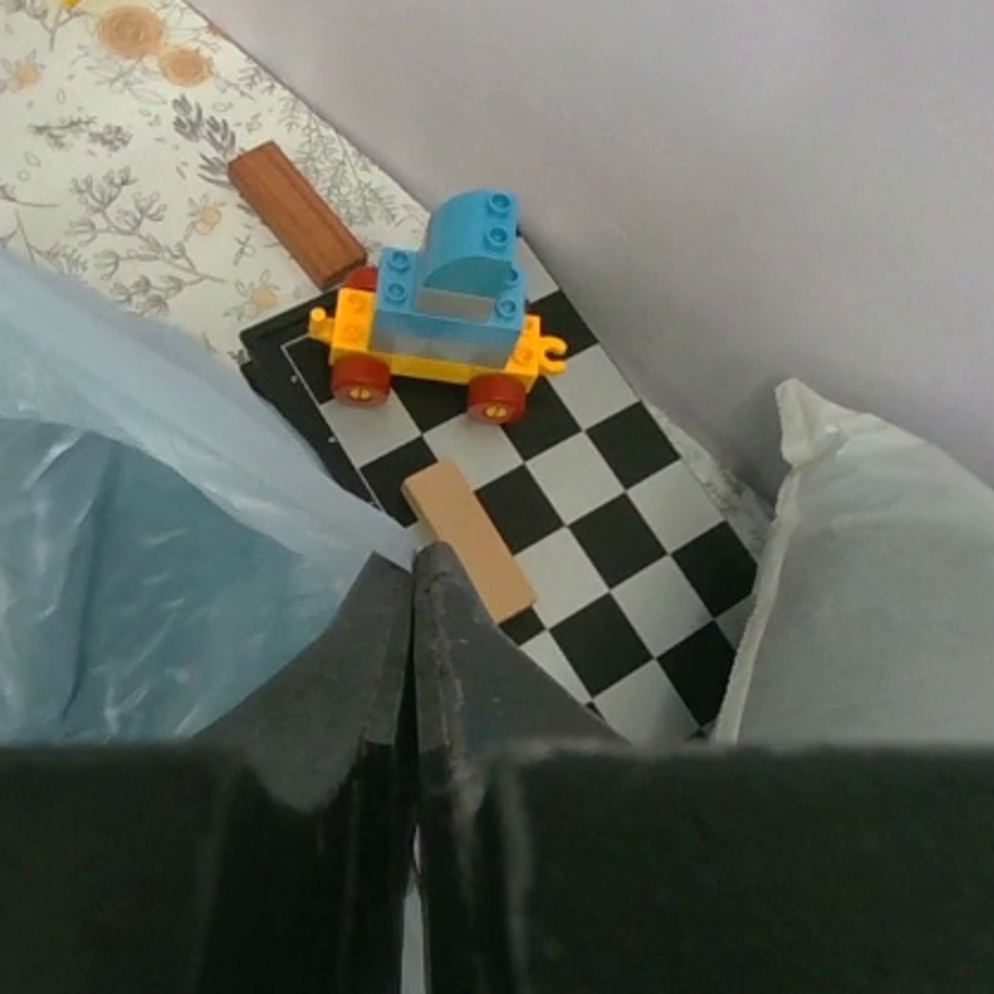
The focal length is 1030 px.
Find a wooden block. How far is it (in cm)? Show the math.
Pixel: (443, 500)
Edge pixels: (423, 468), (513, 614)
Span in pixels = √((513 − 423)² + (614 − 468)²) = 172 px
Physical span ≈ 7.6 cm
Distance = focal length × physical span / span in pixels = 1030 × 7.6 / 172 = 45.5 cm
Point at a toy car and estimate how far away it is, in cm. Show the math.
Pixel: (429, 322)
Edge pixels: (330, 363), (523, 295)
Span in pixels = √((523 − 330)² + (363 − 295)²) = 205 px
Physical span ≈ 9.5 cm
Distance = focal length × physical span / span in pixels = 1030 × 9.5 / 205 = 47.7 cm
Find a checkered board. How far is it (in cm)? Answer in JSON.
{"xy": [624, 543], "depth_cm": 48.0}
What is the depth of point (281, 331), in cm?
49.8
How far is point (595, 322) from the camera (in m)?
0.55
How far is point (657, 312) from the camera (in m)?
0.51
